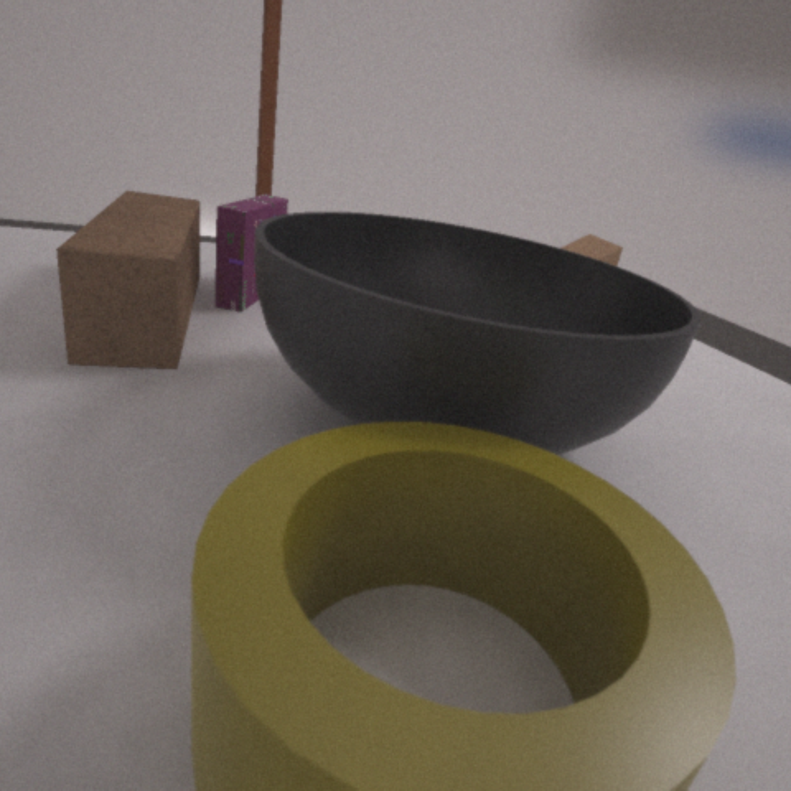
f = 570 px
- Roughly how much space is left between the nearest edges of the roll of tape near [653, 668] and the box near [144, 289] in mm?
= 148
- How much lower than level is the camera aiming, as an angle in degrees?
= 25
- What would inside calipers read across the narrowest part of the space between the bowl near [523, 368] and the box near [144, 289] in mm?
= 41
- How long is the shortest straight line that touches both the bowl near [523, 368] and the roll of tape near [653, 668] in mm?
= 9
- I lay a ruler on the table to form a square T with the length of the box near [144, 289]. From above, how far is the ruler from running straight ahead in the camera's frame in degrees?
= 77
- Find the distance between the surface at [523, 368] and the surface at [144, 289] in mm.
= 182
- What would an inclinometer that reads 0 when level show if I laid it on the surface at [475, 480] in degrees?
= 90
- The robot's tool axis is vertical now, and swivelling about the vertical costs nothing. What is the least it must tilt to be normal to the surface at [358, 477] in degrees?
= 90
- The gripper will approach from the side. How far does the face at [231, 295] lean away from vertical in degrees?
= 0
